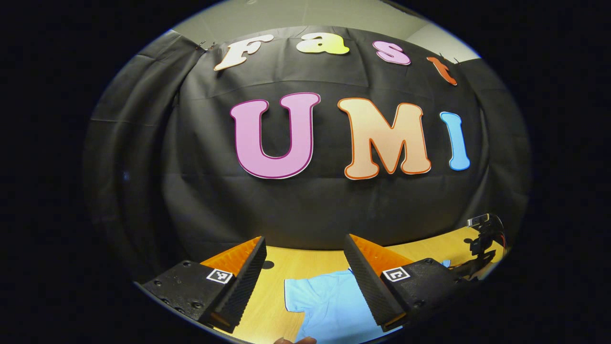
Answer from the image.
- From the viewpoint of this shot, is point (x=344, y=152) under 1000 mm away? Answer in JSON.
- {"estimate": true}
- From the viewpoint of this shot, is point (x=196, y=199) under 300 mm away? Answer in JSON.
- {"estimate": false}
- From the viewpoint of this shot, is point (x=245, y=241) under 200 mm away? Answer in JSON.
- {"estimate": false}
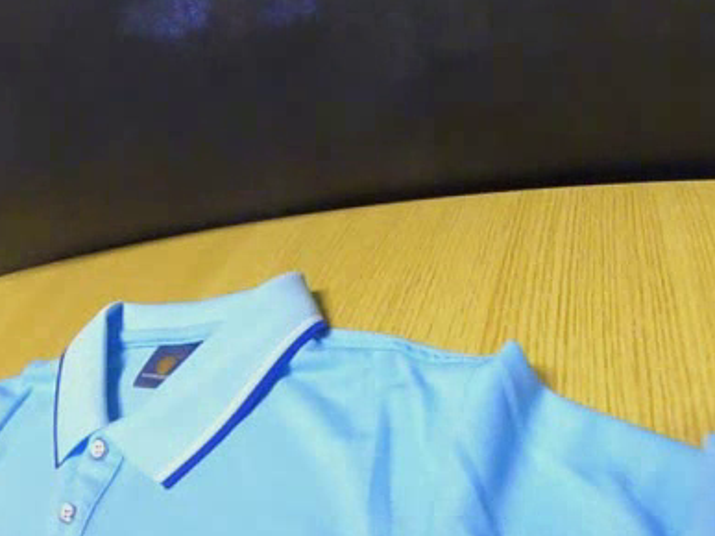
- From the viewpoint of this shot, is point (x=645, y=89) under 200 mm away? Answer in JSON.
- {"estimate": false}
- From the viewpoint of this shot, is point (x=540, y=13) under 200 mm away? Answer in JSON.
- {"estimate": false}
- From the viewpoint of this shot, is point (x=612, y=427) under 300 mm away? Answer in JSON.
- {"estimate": true}
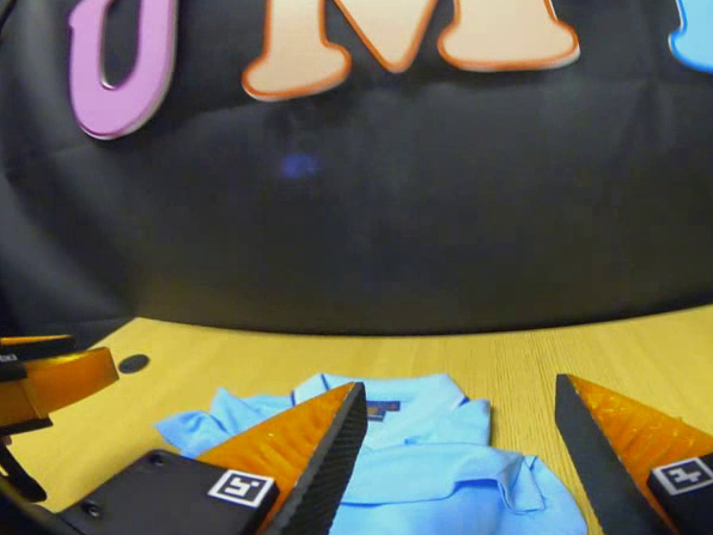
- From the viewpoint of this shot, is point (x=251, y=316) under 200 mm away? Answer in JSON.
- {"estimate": false}
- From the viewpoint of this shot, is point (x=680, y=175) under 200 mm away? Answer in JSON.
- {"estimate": false}
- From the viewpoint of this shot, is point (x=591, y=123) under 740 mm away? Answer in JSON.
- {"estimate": true}
